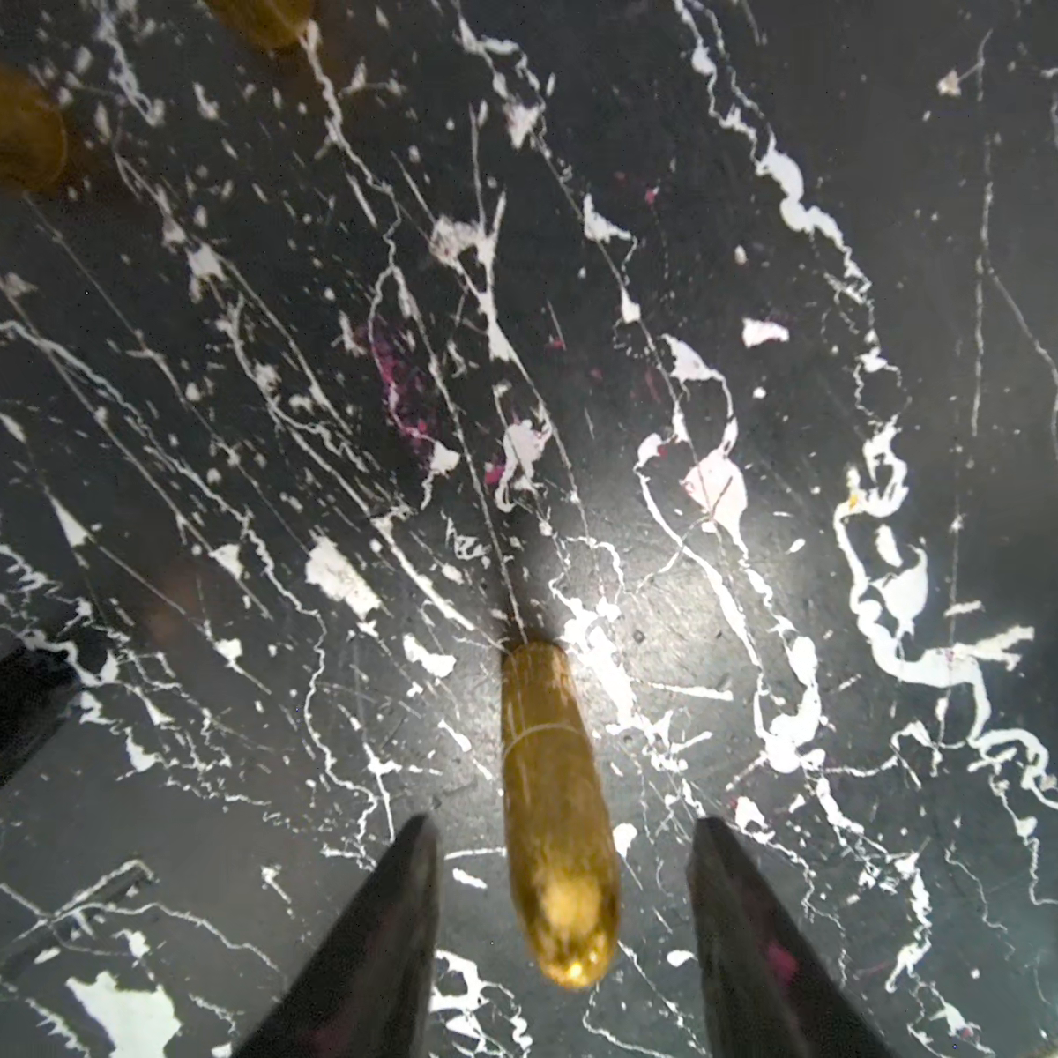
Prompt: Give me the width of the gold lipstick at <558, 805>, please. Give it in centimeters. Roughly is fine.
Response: 2 centimeters

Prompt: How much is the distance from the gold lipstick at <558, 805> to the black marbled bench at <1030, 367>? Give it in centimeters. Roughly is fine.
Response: 15 centimeters

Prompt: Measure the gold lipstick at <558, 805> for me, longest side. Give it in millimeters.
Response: 71 millimeters

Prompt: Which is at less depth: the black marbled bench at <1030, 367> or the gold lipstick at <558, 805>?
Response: the gold lipstick

